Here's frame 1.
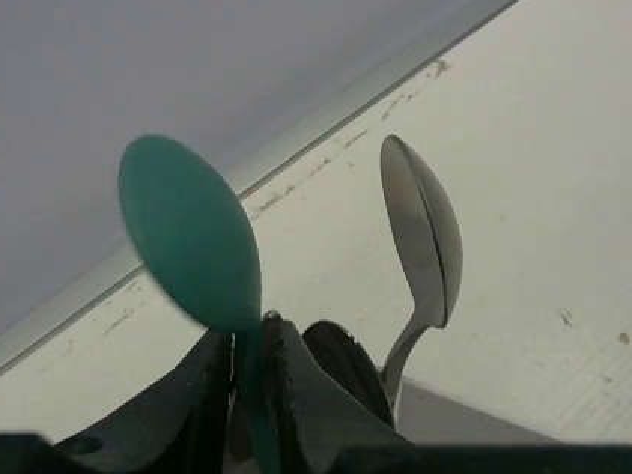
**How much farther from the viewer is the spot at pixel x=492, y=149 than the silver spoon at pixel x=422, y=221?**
My estimate is 22.7 centimeters.

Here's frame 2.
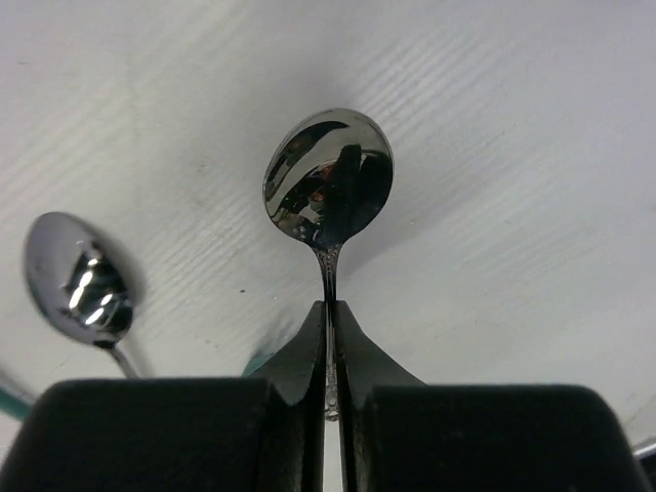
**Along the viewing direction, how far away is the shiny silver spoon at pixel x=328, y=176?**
Approximately 12.8 centimeters.

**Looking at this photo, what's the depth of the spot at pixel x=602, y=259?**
16.9 centimeters from the camera.

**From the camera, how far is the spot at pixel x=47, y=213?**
That's 13.8 centimeters.

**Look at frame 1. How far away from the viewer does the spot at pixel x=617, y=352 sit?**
Estimated at 28.7 centimeters.

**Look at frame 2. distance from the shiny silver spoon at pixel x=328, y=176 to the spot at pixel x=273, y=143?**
2.2 centimeters

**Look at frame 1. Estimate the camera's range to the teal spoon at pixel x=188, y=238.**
Estimated at 11.0 centimeters.

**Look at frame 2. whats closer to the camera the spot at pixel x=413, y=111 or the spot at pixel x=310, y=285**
The spot at pixel x=413, y=111 is closest.

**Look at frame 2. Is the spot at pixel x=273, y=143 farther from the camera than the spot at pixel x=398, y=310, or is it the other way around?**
That's the spot at pixel x=398, y=310.

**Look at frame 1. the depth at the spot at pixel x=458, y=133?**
It's about 37.9 centimeters away.

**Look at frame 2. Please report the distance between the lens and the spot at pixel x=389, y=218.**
Looks like 15.1 centimeters.

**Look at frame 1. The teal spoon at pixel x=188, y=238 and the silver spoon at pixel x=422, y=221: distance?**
My estimate is 5.8 centimeters.

